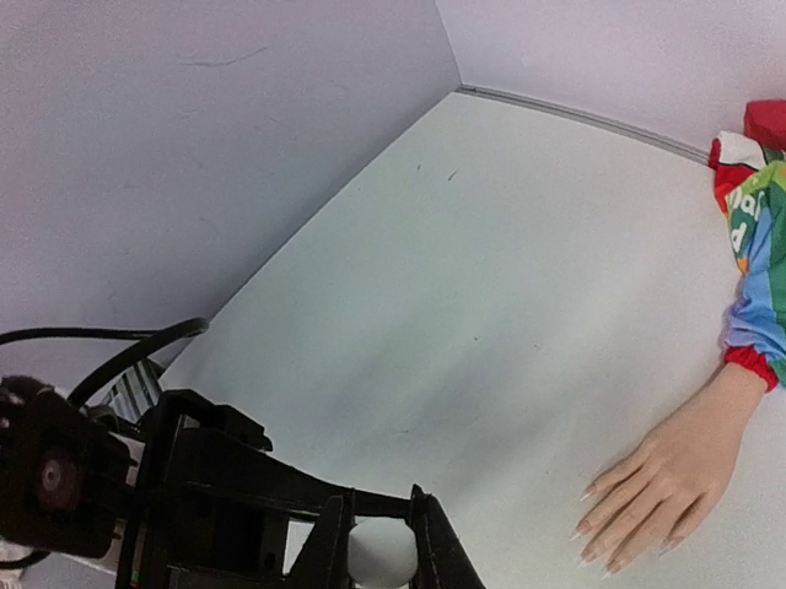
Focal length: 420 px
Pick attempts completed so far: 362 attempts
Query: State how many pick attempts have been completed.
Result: So far, 362 pick attempts have been completed.
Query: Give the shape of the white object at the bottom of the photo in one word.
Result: round
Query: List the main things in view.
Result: black gripper, rounded white object, hand, colorful sleeve, black cable, pale surface
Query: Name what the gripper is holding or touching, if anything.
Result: a rounded white object
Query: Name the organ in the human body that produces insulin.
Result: the pancreas
Query: How far ahead along the tool axis is the nails seen at (x=579, y=533) from the TCP, in centimeters? Format: JSON
Result: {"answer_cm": 10.7}
